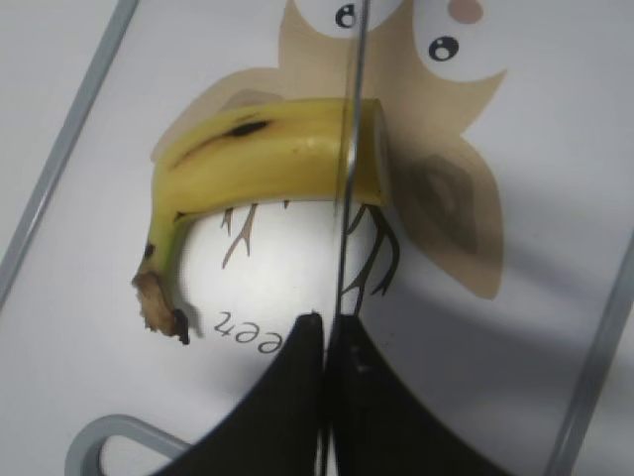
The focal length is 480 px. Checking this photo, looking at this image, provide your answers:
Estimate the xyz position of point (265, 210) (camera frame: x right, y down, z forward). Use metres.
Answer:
(-0.021, -0.005, 0.188)

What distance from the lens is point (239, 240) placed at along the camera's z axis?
0.19 metres

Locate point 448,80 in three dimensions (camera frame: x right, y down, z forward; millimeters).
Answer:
(50, -55, 188)

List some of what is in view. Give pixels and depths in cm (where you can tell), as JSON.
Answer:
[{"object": "thin blade", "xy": [349, 150]}, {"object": "banana", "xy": [267, 150], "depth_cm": 15.9}]

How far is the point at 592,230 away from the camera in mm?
178

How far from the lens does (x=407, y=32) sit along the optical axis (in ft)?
0.63

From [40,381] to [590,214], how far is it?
0.22 m

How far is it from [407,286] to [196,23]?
0.445 feet

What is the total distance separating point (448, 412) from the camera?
17.7 cm

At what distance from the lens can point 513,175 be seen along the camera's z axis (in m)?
0.18

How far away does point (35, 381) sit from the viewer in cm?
19.3

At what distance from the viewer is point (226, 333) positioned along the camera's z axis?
0.613 ft

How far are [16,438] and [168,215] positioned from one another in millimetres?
112

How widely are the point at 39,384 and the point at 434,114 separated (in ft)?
0.61

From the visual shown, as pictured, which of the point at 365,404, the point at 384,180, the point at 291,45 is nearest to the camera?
the point at 365,404

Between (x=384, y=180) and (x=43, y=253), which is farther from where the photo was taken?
(x=43, y=253)

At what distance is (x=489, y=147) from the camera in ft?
0.60

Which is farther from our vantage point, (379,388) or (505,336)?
(505,336)
